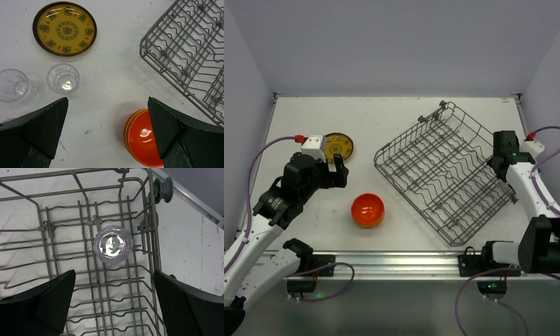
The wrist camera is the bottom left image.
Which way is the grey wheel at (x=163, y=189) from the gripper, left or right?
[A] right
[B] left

A

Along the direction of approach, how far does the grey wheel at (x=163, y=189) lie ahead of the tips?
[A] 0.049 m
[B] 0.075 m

B

